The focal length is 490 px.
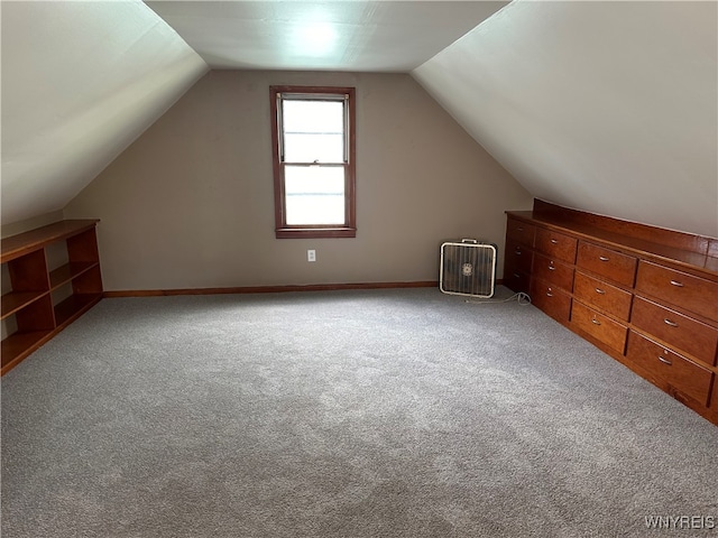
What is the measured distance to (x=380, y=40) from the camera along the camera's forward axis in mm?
3082

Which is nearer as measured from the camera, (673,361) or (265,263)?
(673,361)

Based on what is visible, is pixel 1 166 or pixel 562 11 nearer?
pixel 562 11

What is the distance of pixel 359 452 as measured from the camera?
220 cm

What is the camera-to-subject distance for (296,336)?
3539 mm

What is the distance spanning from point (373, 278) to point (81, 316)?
251 centimetres

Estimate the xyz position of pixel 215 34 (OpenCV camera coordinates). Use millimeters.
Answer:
(-843, -1384, 2908)

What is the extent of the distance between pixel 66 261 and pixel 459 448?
3.70 m

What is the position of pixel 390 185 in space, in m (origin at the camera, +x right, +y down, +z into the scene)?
(0.30, -0.77, 4.56)

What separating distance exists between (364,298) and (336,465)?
7.89ft

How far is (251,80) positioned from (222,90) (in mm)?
263

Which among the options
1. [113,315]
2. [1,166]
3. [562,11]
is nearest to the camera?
[562,11]

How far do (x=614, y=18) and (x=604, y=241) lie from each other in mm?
1718

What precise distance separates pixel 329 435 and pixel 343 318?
163cm

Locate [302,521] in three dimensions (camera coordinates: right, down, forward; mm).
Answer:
(-206, 921, 1797)

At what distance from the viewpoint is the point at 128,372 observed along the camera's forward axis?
2.99 meters

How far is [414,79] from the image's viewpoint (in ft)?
14.3

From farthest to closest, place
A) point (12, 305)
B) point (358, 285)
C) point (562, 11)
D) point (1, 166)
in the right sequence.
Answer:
point (358, 285)
point (12, 305)
point (1, 166)
point (562, 11)

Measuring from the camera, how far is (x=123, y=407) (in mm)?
2580

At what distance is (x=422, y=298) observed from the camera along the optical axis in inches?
175

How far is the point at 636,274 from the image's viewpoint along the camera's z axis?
9.78 feet

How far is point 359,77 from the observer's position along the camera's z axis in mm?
4312

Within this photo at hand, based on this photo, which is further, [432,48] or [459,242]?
[459,242]
